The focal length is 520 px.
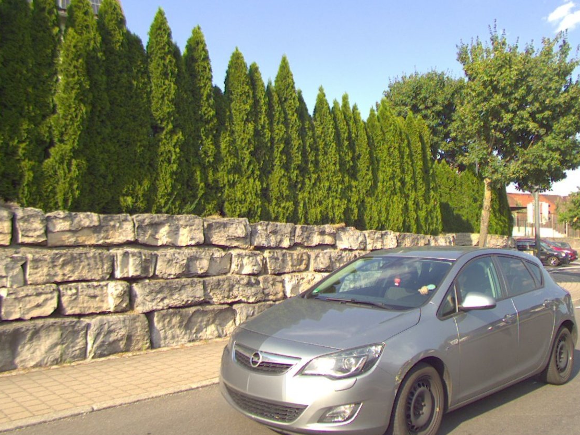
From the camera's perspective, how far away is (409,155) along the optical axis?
13.9m

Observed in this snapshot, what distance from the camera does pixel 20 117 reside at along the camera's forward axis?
6780 mm

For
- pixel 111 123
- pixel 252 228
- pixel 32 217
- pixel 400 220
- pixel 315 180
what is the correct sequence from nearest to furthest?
pixel 32 217 → pixel 111 123 → pixel 252 228 → pixel 315 180 → pixel 400 220

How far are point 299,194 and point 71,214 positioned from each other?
4.77 m

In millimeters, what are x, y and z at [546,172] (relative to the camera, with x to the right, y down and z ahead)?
(7493, -1247, 15310)

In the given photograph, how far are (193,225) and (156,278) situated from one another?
1086 mm

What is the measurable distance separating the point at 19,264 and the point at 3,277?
0.23m

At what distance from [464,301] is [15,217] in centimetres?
531

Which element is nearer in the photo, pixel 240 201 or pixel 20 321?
pixel 20 321

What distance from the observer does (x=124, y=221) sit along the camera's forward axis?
7.33m

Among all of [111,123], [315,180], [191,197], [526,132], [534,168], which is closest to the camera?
[111,123]

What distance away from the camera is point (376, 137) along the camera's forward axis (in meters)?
12.9

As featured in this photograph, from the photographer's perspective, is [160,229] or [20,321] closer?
[20,321]

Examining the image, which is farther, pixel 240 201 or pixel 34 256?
pixel 240 201

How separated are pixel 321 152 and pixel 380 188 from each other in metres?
2.15

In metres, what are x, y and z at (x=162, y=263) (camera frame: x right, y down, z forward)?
(-1.86, 0.64, 7.54)

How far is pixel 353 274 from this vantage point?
5465 mm

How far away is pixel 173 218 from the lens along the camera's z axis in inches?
314

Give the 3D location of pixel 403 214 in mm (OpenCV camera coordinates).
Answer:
(2851, -72, 13044)

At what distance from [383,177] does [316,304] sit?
8567mm

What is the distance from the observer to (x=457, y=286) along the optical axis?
440 cm

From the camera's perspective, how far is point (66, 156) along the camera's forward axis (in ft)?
22.8

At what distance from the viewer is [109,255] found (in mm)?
6978
